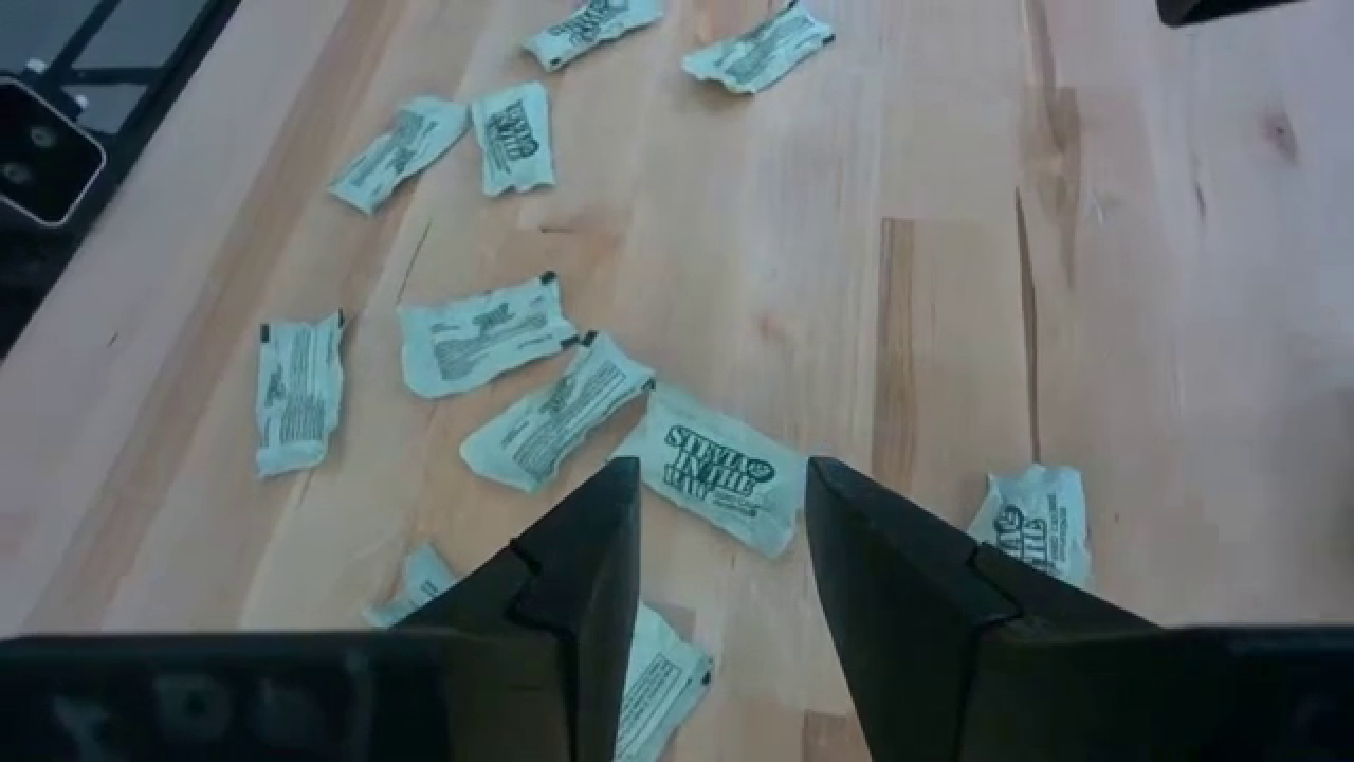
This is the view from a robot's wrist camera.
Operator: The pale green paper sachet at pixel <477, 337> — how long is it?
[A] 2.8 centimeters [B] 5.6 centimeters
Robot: B
